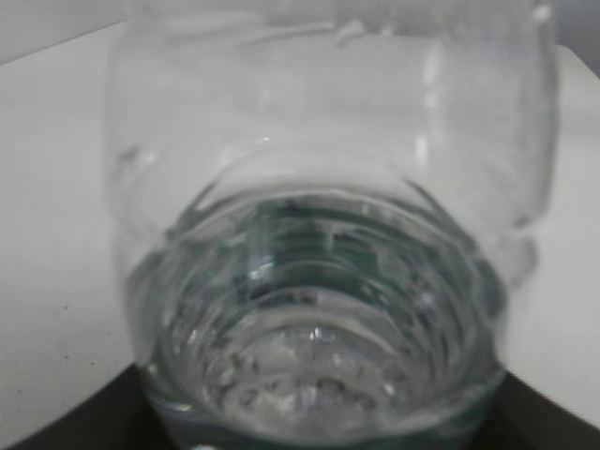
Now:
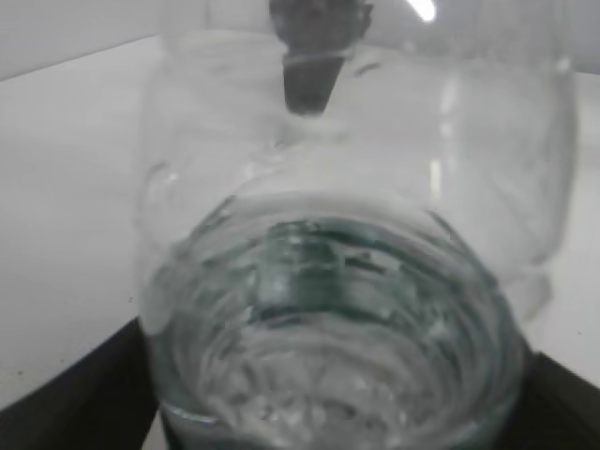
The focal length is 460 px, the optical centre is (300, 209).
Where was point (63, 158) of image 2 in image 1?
out of view
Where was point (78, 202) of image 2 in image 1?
[7, 215]
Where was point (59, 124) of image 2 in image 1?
out of view
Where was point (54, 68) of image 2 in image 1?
out of view
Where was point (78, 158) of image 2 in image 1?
[6, 170]
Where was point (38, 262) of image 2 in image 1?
out of view
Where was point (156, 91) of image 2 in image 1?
[88, 92]
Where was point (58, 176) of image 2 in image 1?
out of view
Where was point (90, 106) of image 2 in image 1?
[18, 114]
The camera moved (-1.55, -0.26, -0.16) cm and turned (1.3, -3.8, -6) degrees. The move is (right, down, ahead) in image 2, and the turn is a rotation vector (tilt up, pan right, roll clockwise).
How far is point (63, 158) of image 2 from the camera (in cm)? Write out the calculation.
In image 1: out of view, so can't triangulate
Depth by eye ≈ 30.1 cm
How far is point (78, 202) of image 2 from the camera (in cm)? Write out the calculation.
In image 1: (7, 215)
Lens distortion: small
Without the rotation = (7, 215) rotated by (-1.3, 3.8, 6) degrees = (49, 197)
Shift in x = 49 - 78 = -29 px
Pixels from centre = 49 - 300 = -251 px
Depth = (focal length * move right - pixels from centre * move ahead) / shift = (460 * (-1.55) - (-251) * (-0.16)) / (-29) = (-713 - 40.16) / (-29) = -753.16 / (-29) = 26.0 cm
